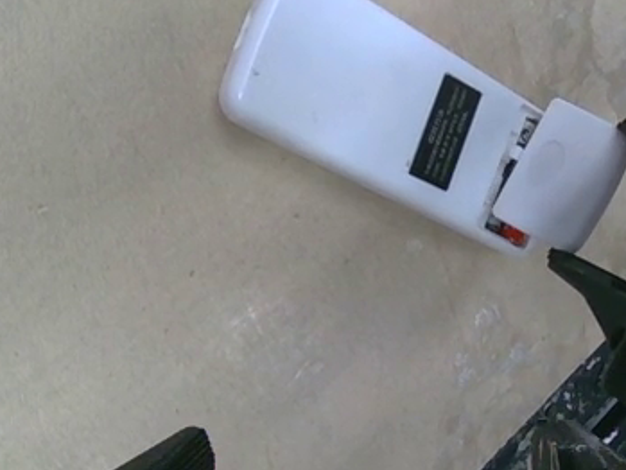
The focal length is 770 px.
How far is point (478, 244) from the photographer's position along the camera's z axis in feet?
0.978

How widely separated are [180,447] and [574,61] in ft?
0.804

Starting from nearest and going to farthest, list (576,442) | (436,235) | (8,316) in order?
(576,442)
(8,316)
(436,235)

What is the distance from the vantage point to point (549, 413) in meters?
0.322

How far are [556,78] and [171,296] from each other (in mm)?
173

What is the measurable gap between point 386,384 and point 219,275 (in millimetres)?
77

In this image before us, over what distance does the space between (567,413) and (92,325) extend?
8.00 inches

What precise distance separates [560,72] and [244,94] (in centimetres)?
13.6

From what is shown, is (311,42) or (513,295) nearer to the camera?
(311,42)

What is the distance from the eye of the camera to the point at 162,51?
0.247 m

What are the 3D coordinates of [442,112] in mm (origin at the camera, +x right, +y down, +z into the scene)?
(45, -42, 265)

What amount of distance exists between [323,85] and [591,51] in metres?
0.129

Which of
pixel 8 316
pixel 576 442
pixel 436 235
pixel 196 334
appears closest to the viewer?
pixel 576 442

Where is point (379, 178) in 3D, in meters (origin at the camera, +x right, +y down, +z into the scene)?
(0.023, -0.019, 0.260)

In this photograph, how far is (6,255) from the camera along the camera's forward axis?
0.770 feet

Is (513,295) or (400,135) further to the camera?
(513,295)

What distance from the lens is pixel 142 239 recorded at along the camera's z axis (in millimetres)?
249

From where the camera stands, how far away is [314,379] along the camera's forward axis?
27.6 cm

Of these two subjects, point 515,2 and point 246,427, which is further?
point 515,2

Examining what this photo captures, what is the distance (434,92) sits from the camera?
264 millimetres

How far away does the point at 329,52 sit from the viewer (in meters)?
0.249

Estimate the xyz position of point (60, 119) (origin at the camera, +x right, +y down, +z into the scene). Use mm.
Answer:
(-71, -32, 237)

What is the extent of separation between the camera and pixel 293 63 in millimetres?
245
